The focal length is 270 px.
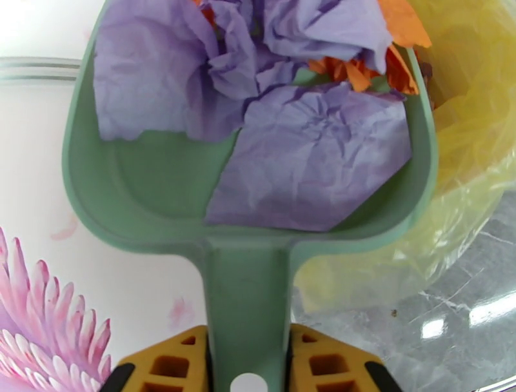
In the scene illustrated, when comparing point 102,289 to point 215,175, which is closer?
point 215,175

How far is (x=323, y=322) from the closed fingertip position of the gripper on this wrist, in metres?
0.365

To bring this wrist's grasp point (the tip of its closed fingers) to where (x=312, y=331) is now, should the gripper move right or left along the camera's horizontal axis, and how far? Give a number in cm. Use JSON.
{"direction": "right", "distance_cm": 1.8}

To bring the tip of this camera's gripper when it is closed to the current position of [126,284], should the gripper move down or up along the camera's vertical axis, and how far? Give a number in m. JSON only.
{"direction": "down", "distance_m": 0.067}

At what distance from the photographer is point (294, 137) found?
0.305 ft

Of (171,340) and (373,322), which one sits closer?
(171,340)

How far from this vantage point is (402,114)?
8.3cm

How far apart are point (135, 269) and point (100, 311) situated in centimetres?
8.4

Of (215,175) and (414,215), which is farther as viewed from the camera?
(215,175)

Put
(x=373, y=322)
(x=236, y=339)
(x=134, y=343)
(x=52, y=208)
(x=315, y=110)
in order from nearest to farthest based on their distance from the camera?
1. (x=236, y=339)
2. (x=315, y=110)
3. (x=52, y=208)
4. (x=134, y=343)
5. (x=373, y=322)

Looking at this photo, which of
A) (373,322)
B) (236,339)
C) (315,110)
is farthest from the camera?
(373,322)

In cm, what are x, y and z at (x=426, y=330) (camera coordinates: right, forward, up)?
(25.0, 28.7, -18.4)

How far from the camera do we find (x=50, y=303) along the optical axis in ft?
0.804

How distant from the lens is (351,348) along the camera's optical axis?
6.9cm

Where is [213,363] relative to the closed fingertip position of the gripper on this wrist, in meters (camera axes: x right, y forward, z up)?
(-0.013, -0.022, 0.001)

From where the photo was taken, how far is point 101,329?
0.284 meters

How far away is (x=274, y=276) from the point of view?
0.070 meters

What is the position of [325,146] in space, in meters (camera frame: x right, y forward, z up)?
(0.026, 0.092, 0.019)

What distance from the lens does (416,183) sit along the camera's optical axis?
0.267 ft

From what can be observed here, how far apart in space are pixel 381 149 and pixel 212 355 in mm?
89

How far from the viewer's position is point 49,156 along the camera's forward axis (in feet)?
0.975

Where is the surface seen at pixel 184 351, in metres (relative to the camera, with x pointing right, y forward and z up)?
(-0.020, 0.071, -0.045)

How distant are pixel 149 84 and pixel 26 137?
13.73 inches

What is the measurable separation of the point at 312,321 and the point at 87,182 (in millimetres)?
424

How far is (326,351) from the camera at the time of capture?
0.229ft

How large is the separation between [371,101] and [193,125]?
0.064 m

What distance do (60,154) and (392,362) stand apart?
59.3 centimetres
